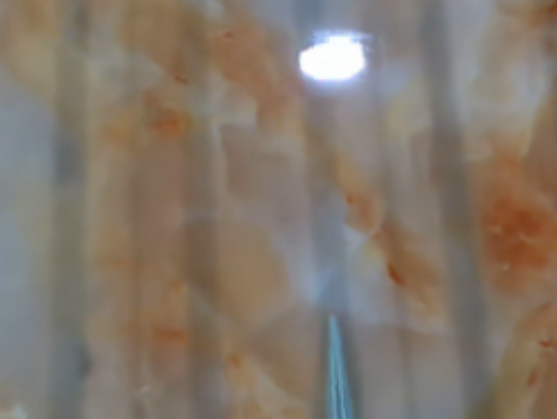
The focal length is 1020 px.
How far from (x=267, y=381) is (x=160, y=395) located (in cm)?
3.1

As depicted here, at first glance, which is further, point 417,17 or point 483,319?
point 417,17

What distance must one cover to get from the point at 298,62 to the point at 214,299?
0.085 metres

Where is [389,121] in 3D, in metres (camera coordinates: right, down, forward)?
(0.036, -0.028, 0.329)

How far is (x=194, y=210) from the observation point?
323mm

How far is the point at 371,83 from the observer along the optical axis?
335 millimetres

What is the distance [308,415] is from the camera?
29.3 cm

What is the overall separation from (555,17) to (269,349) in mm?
146

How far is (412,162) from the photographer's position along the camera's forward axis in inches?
12.68

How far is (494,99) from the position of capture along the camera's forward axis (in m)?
0.328

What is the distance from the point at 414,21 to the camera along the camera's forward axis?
1.125 feet

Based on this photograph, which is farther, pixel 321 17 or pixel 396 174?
pixel 321 17

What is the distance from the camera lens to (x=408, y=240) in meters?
0.311

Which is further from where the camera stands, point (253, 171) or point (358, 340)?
point (253, 171)

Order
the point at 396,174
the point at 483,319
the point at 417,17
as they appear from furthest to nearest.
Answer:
1. the point at 417,17
2. the point at 396,174
3. the point at 483,319

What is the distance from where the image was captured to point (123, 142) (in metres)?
0.335

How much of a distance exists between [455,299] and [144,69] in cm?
12.8

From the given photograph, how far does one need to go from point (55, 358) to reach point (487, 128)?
150 mm

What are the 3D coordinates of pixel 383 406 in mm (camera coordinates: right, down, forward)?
(30, 57, 292)

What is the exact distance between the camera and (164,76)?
34.4 centimetres

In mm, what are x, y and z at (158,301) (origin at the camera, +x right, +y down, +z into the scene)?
(-36, 28, 312)

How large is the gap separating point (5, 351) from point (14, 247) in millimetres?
33

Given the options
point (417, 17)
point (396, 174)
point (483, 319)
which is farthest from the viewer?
point (417, 17)
